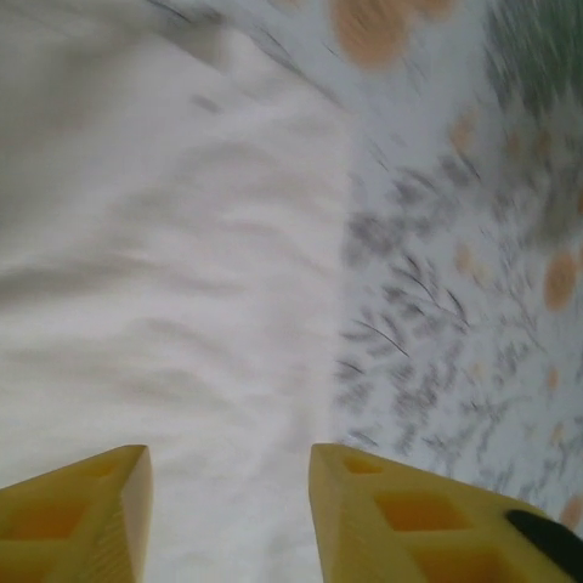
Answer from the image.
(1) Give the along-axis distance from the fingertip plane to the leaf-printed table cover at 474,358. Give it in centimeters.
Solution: 15.1 centimeters more.
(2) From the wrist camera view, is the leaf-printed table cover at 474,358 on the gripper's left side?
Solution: no
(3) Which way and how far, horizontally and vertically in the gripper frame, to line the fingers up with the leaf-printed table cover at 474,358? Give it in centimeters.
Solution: Move 13.8 centimeters right and 7.6 centimeters down.
